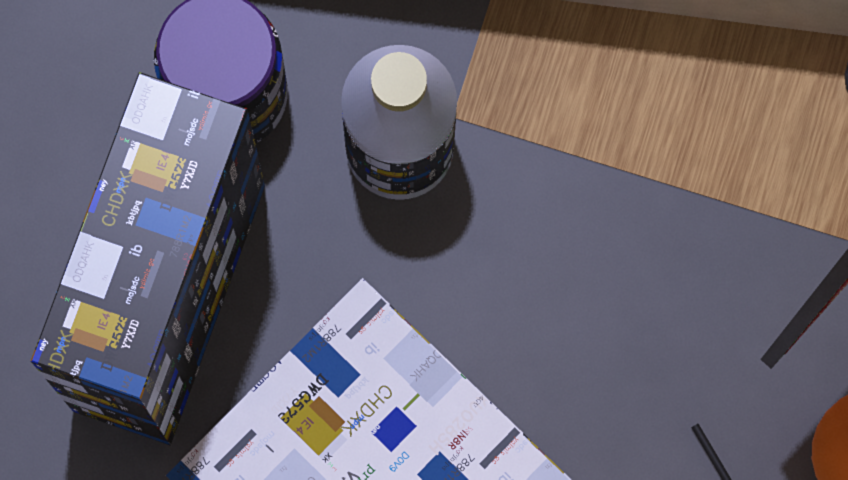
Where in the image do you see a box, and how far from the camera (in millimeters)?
(152, 259), 1587 millimeters

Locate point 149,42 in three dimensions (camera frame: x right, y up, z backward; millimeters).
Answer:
(-164, 118, -1820)

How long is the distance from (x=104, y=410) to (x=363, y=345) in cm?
15.7

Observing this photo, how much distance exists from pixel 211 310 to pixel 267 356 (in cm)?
5.6

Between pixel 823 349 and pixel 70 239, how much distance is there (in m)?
0.448

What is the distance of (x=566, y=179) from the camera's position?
5.925ft

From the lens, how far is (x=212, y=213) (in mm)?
1606

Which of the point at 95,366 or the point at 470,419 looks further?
the point at 470,419

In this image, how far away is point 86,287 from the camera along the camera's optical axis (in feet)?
5.196

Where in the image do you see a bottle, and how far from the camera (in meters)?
(399, 121), 1.664 meters

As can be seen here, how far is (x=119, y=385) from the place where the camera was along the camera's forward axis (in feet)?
5.165

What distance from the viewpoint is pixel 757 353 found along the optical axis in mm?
1787

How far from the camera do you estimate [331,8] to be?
5.985 feet

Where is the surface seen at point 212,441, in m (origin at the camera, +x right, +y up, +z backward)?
(-0.121, -0.115, -1.743)

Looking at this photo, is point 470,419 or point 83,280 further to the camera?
point 470,419

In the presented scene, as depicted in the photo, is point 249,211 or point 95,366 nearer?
point 95,366

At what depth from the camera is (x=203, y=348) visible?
177.2 centimetres

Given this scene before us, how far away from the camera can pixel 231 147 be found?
5.242ft

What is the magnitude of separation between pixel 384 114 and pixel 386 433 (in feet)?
0.648
